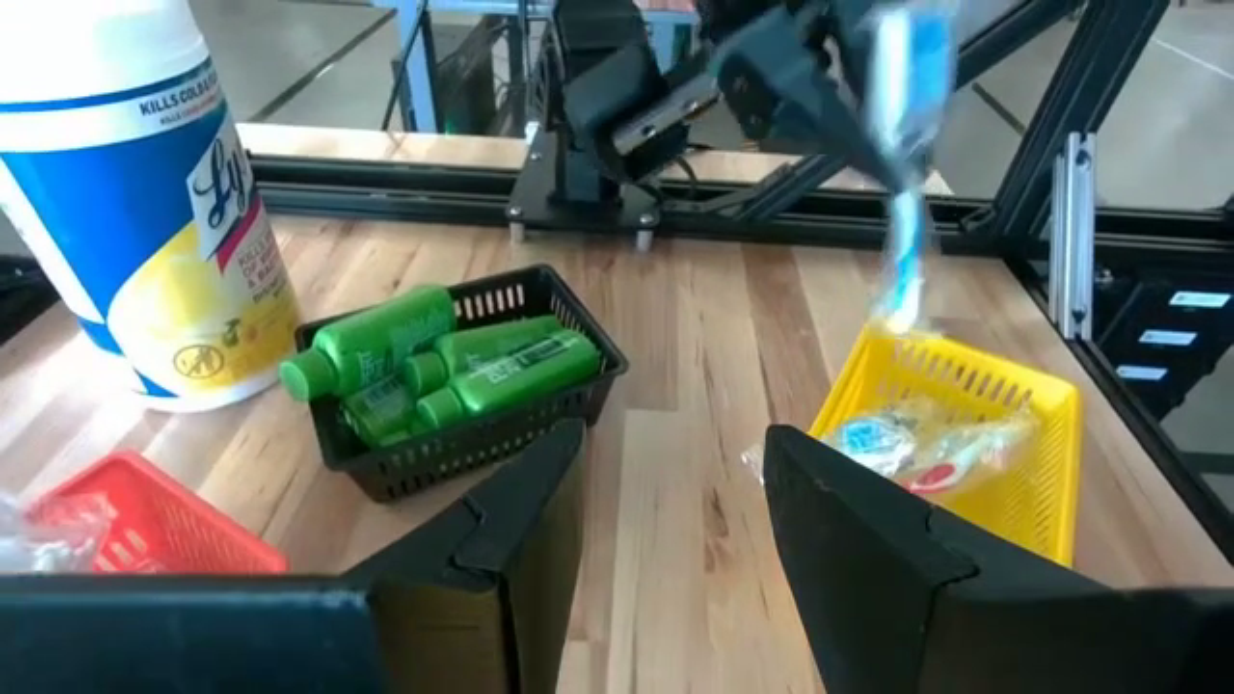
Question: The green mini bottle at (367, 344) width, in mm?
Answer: That'd be about 34 mm.

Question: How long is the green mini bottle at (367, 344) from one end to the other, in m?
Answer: It's 0.095 m long.

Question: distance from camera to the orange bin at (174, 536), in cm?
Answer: Roughly 28.5 cm.

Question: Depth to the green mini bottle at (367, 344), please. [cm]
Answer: Around 31.5 cm.

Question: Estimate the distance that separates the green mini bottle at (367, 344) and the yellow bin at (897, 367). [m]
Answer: Estimated: 0.299 m.

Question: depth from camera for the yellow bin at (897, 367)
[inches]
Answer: Looks like 14.7 in.

